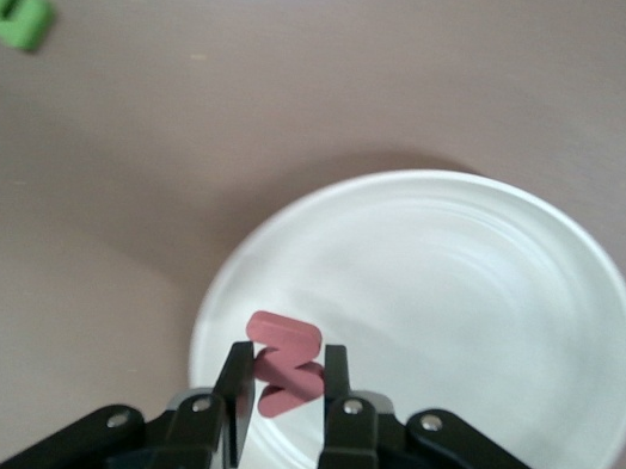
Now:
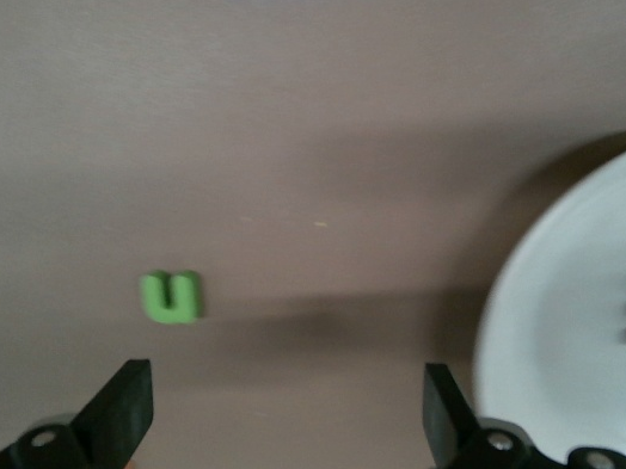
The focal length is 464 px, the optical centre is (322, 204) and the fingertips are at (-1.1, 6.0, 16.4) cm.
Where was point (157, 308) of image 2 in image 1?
out of view
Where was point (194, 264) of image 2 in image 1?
[61, 0]
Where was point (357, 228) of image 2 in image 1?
[225, 85]
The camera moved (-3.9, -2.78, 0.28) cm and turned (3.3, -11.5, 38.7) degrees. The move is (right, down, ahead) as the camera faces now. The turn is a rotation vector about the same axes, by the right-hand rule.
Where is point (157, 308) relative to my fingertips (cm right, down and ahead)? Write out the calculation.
Same point in image 1: out of view, so can't triangulate
Estimated depth ≈ 21.4 cm
Right of the camera = (x − centre x) × depth / focal length = (157 − 322) × 21.4 / 464 = -7.6 cm
Down from the camera = (y − centre y) × depth / focal length = (308 − 204) × 21.4 / 464 = 4.8 cm
Offset = (right, down, depth) − fingertips = (-7.6, 4.8, 21.4) − (-1.1, 6.0, 16.4) = (-6.5, -1.2, 5.0) cm
Would the fingertips close on that exact spot? no
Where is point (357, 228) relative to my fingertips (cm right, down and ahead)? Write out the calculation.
Same point in image 1: (225, 85)
Lens distortion: small
With the camera's turn undone = (225, 85) rotated by (-3.3, 11.5, -38.7) degrees = (271, 168)
Shift in x = 271 − 357 = -86 px
Pixels from centre = 271 − 322 = -51 px
Depth = (focal length × move right − pixels from centre × move ahead) / shift = (464 × (-3.9) − (-51) × 0.28) / (-86) = (-1809.6 − (-14.28)) / (-86) = -1795.32 / (-86) = 20.9 cm
Right of the camera = (x − centre x) × depth / focal length = (357 − 322) × 20.9 / 464 = 1.6 cm
Down from the camera = (y − centre y) × depth / focal length = (228 − 204) × 20.9 / 464 = 1.1 cm
Offset = (right, down, depth) − fingertips = (1.6, 1.1, 20.9) − (-1.1, 6.0, 16.4) = (2.7, -4.9, 4.5) cm
Would the fingertips close on that exact spot? no
